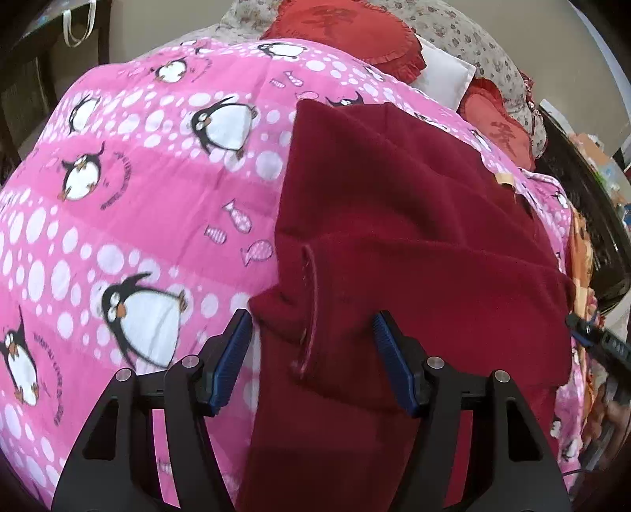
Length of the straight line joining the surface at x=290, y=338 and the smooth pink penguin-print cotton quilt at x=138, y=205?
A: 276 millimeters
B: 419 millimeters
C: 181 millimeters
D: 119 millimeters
D

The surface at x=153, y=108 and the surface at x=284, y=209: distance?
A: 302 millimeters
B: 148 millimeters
B

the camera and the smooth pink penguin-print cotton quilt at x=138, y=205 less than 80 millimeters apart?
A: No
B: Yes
A

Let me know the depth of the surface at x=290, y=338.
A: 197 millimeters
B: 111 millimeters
B

